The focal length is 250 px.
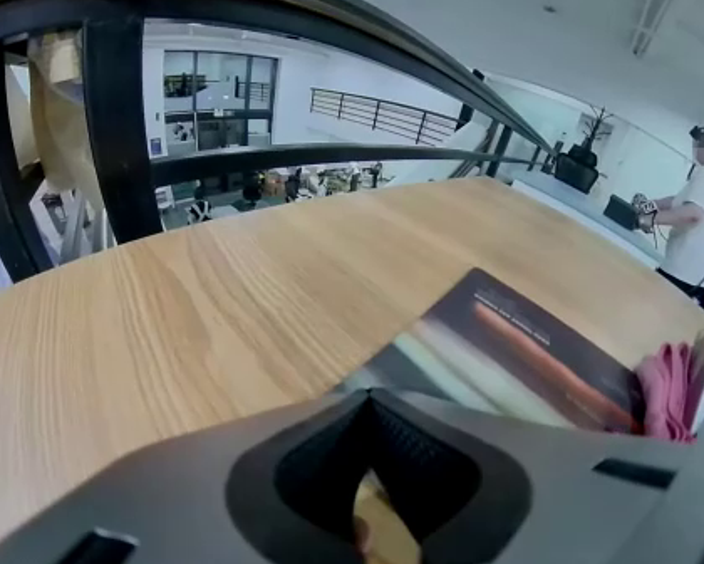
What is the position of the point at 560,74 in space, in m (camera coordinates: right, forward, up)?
(3.254, 2.473, 3.201)

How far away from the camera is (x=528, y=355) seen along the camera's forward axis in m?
0.149

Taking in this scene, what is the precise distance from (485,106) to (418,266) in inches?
31.11

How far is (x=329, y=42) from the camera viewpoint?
0.847 feet

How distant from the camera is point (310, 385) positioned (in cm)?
11.6

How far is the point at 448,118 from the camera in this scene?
4.685 m

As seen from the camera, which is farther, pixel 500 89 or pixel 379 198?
pixel 500 89

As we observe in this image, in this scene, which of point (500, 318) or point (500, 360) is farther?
point (500, 318)

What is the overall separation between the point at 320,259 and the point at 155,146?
622.3cm

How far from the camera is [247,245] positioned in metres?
0.189

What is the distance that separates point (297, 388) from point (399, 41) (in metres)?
0.493

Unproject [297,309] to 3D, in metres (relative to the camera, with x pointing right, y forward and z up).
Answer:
(-0.033, 0.150, -0.017)

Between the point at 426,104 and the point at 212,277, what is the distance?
6.395 metres

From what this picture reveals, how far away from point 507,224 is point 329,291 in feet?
1.106

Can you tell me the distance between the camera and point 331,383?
0.118 metres

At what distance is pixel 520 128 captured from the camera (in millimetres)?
968

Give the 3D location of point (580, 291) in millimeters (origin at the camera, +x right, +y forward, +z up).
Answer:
(268, 234, -15)

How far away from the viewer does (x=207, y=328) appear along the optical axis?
0.417 feet

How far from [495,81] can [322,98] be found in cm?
429.0

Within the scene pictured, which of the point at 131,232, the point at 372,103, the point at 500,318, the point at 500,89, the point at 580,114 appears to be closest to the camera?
the point at 500,318

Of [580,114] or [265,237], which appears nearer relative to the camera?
[265,237]

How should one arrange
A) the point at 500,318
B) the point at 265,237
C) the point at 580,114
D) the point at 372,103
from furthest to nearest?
the point at 372,103 → the point at 580,114 → the point at 265,237 → the point at 500,318

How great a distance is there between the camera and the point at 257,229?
0.210 meters
